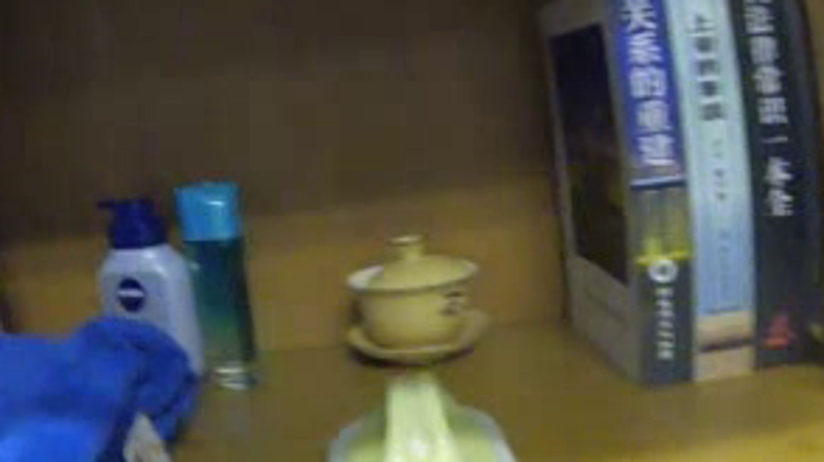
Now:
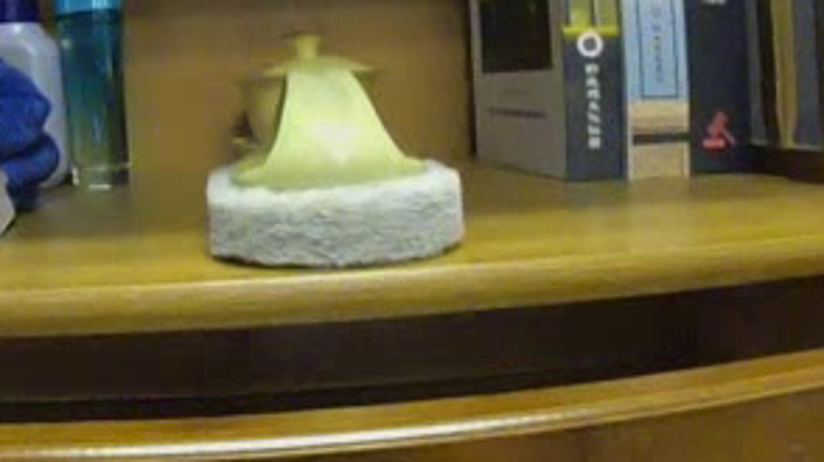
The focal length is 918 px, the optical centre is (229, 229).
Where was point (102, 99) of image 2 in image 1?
[230, 305]
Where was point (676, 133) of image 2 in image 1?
[740, 338]
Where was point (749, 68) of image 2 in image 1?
[809, 250]
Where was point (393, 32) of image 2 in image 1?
[492, 212]
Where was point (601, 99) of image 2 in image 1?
[672, 318]
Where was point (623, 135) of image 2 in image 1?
[692, 347]
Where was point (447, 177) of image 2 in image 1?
out of view
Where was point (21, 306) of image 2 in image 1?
out of view
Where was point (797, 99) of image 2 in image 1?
out of view
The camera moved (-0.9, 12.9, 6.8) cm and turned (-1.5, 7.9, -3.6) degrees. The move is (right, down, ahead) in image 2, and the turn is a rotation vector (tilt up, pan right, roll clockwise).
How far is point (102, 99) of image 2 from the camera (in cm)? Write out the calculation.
In image 1: (230, 305)
Lens distortion: too large to triangulate
Estimated depth ≈ 53.4 cm
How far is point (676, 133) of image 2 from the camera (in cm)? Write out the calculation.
In image 1: (740, 338)
Lens distortion: too large to triangulate
Estimated depth ≈ 42.4 cm
